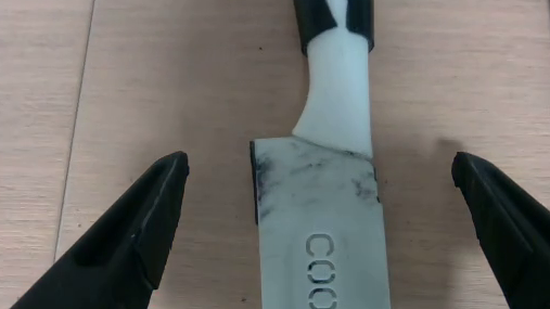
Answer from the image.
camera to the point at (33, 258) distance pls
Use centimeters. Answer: It's 15.5 cm away.
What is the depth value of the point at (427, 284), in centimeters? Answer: The camera is 14.0 cm from the point at (427, 284).
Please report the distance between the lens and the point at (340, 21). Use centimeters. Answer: It's about 14.0 cm away.
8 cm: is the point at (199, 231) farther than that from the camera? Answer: yes
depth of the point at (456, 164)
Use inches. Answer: Approximately 4.9 in.
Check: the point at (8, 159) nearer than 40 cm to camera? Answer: yes
